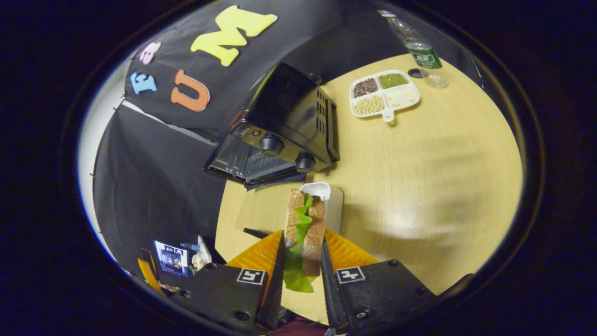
How much farther from the camera is the white dish at x=331, y=205 than the sandwich at x=303, y=226?
Answer:
4.3 inches
Depth comparison between the point at x=409, y=144 and the point at x=343, y=203: which is farther?
Answer:
the point at x=343, y=203
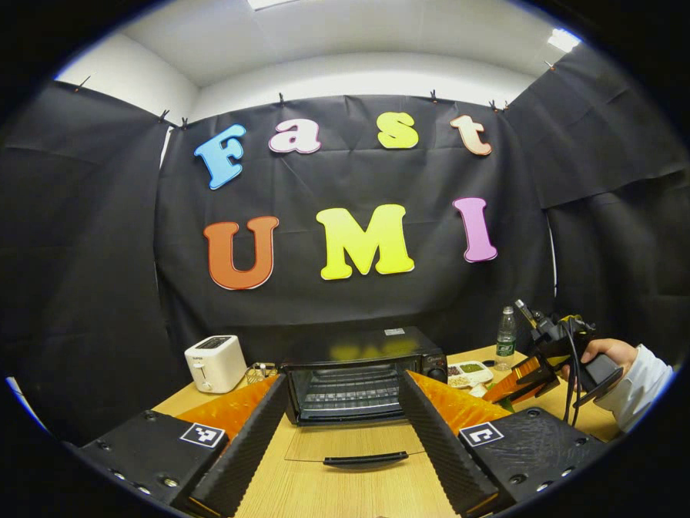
How much farther from the camera is the white toaster at x=215, y=363 than the point at x=385, y=351?
Answer:
3.3 inches
Depth comparison between the point at x=141, y=333 and the point at x=396, y=341: which is farther?
Answer:
the point at x=141, y=333
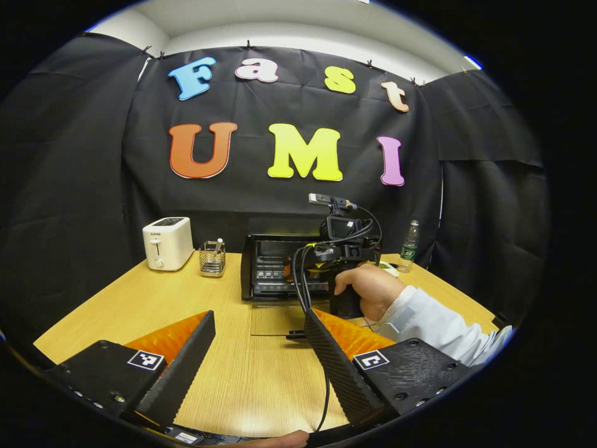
How much farther from the camera is the toaster at x=168, y=242 than the wooden table at x=147, y=299?
Answer:
5.3 inches
Depth comparison between the point at x=310, y=134 and the point at x=154, y=183: which is farther?
Answer:
the point at x=310, y=134
